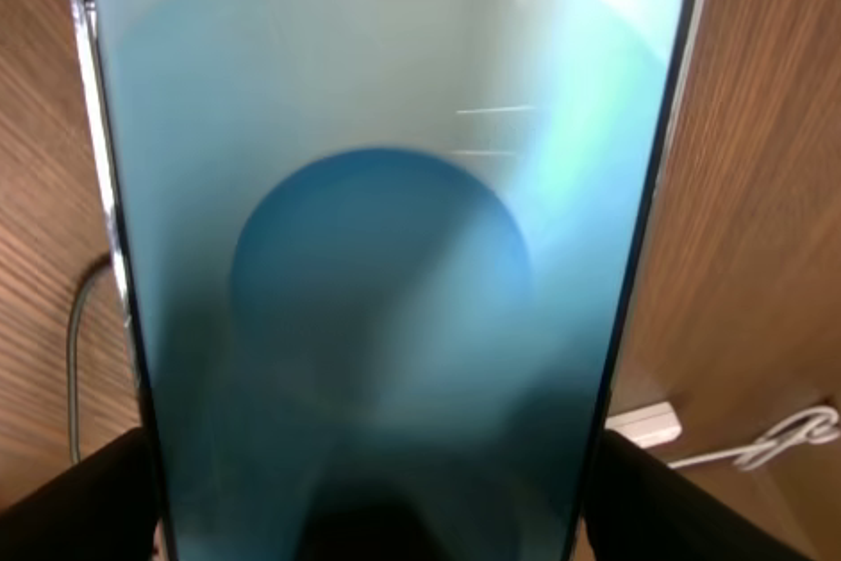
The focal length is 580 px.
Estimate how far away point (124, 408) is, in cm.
31.1
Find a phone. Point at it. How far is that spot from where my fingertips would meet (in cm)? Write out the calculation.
Where the fingertips would meet: at (375, 458), depth ≈ 9.5 cm
Phone: at (383, 99), depth ≈ 6.8 cm
Forward = object depth - fingertip depth = 6.8 - 9.5 = -2.7 cm
Right of the fingertips ≈ 0.1 cm
Down from the fingertips ≈ -5.2 cm
Straight-line distance = √(forward² + right² + down²) = √((-2.7)² + 0.1² + (-5.2)²) = 5.9 cm
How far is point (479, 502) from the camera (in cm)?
9.3
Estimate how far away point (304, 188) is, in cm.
7.2
